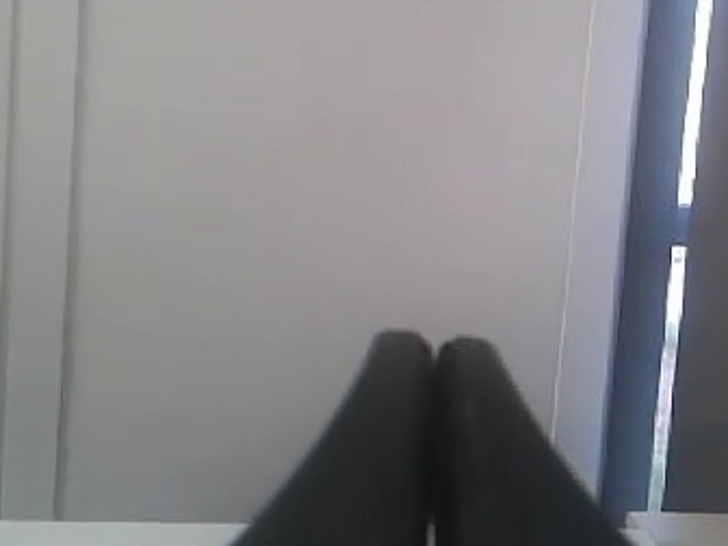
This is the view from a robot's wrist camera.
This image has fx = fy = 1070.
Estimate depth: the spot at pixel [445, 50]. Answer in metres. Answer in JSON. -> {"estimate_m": 1.001}
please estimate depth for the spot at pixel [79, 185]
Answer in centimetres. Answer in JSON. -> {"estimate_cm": 103.6}
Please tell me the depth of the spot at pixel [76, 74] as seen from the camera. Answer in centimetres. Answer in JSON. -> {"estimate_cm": 101.5}
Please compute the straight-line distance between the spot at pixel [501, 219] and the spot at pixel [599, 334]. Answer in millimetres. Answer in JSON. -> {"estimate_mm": 148}
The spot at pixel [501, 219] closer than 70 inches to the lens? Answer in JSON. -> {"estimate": true}
